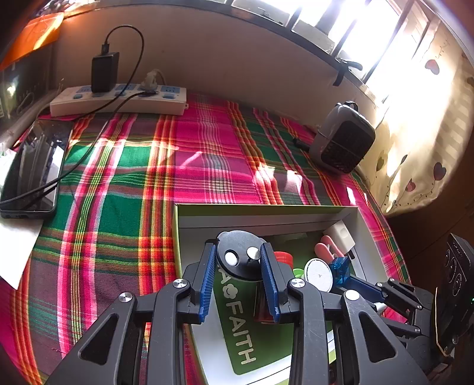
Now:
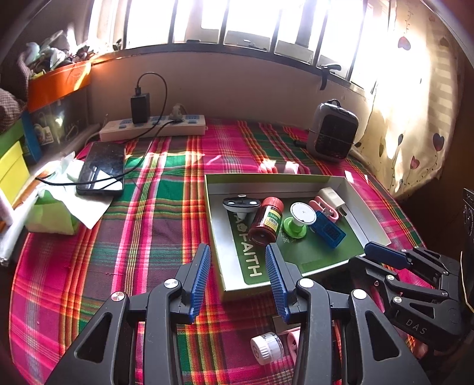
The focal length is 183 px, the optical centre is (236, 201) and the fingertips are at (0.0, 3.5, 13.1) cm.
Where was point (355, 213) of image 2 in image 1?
[360, 253]
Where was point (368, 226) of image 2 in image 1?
[370, 268]
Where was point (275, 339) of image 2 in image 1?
out of view
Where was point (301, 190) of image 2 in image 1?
[305, 222]
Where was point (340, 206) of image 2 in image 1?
[351, 249]
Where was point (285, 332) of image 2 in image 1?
out of view
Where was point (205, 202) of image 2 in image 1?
[173, 242]
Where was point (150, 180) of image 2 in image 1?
[94, 191]
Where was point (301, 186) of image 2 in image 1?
[307, 217]
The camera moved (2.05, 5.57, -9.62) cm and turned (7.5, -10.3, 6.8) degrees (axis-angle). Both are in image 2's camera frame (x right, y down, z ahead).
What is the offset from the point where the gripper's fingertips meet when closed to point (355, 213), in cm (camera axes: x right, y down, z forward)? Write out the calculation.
Match in image 1: (360, 253)
Lens distortion: too large to triangulate
Depth by eye ~ 26.0 cm
Right of the camera ~ 20.1 cm
Down from the camera ~ 2.1 cm
Offset = (right, down, depth) - fingertips = (20.1, 2.1, 26.0) - (0.0, 3.5, 13.1) = (20.1, -1.4, 12.9) cm
Is that point where the fingertips would close? no
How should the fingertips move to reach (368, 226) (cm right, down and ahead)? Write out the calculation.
Match in image 1: (370, 268)
Lens distortion: too large to triangulate
Depth by eye ~ 23.2 cm
Right of the camera ~ 20.9 cm
Down from the camera ~ 4.0 cm
Offset = (right, down, depth) - fingertips = (20.9, 4.0, 23.2) - (0.0, 3.5, 13.1) = (20.9, 0.5, 10.1) cm
Is that point where the fingertips would close? no
